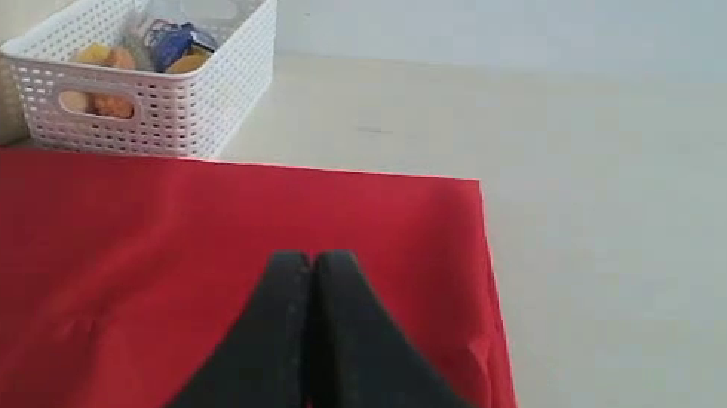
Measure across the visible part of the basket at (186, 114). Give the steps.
Physical size ≈ 22.2 cm
Edges: (1, 51), (272, 72)
Apparent size = √((272 − 1)² + (72 − 51)²) = 272 px
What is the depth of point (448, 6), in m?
0.66
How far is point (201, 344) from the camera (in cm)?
36.9
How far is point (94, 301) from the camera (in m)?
0.40
